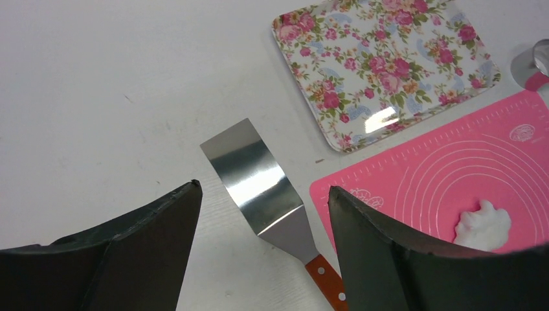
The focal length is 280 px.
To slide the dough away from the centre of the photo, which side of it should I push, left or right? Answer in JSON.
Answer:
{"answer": "left"}
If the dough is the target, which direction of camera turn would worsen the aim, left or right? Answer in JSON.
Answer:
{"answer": "left"}
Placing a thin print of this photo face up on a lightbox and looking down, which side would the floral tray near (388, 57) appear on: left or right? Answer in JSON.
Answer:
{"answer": "right"}
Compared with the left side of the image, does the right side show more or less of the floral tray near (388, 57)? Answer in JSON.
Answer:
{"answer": "more"}
